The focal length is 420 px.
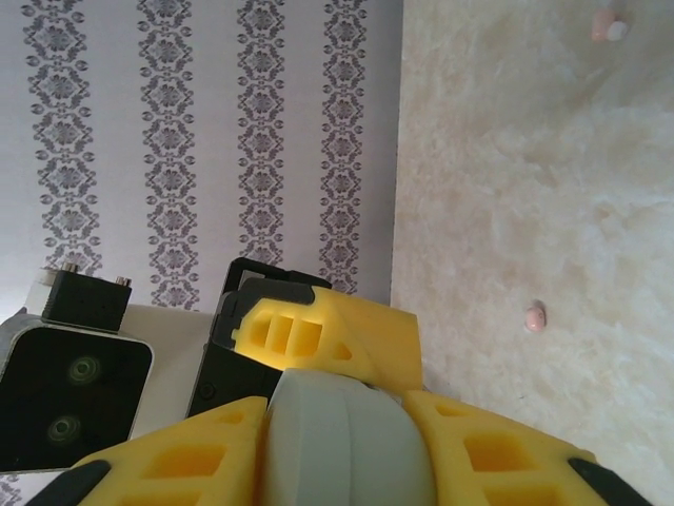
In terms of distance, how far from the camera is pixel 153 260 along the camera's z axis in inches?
24.89

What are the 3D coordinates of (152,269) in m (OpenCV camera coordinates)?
(-0.284, 0.018, 0.634)

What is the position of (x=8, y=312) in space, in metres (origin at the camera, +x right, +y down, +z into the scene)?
(-0.468, 0.078, 0.584)

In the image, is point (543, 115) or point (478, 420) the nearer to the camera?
point (478, 420)

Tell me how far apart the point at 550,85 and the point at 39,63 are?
62.1 centimetres

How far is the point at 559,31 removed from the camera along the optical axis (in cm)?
34.5

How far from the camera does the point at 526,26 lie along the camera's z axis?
15.05 inches

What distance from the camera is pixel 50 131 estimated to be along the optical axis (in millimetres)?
562

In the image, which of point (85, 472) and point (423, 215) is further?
point (423, 215)

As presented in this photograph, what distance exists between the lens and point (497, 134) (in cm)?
42.5

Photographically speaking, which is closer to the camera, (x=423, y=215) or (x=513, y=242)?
(x=513, y=242)

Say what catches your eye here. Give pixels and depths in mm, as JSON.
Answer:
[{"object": "pale pink bud", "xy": [536, 314], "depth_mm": 374}]

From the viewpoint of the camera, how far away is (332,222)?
708mm

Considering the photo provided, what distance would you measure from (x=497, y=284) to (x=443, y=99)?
0.24 metres

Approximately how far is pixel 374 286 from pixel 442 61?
1.263 feet

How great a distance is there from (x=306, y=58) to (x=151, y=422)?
58.8 centimetres

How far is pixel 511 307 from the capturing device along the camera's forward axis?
0.41 m

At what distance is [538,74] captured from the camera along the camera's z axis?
0.37 metres
